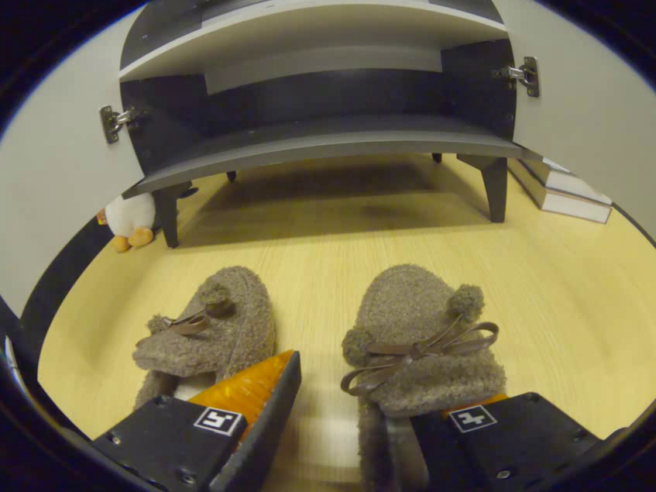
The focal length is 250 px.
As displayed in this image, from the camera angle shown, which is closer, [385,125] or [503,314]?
[503,314]

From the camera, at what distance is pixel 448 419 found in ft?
0.19

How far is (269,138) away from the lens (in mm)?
279

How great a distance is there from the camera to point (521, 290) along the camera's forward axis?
0.612ft

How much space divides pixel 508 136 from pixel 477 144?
7.4 centimetres

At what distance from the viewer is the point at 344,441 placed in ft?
0.37

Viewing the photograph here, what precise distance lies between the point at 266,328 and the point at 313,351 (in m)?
0.05

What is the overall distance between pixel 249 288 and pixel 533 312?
253 mm

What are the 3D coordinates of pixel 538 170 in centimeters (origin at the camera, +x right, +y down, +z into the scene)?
(35.7, -15.6, 28.7)

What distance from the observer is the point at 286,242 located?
303 mm

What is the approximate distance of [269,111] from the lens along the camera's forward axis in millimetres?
436

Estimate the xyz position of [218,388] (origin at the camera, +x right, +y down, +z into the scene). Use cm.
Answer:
(-5.4, 7.5, 9.0)

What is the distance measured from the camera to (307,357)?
0.17m

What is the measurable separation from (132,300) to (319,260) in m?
0.26

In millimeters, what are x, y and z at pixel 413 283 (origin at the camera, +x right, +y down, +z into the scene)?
(56, 28, 155)

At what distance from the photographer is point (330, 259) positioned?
266 mm

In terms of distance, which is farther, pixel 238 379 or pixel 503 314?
pixel 503 314

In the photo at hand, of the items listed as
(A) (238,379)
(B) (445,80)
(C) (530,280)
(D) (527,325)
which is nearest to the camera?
(A) (238,379)

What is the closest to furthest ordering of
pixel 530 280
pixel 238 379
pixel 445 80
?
pixel 238 379, pixel 530 280, pixel 445 80

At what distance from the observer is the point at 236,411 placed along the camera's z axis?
0.243 feet

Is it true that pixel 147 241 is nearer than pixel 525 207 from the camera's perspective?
No

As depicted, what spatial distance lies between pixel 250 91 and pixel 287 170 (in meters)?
0.23

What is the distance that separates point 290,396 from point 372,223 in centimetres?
25.2
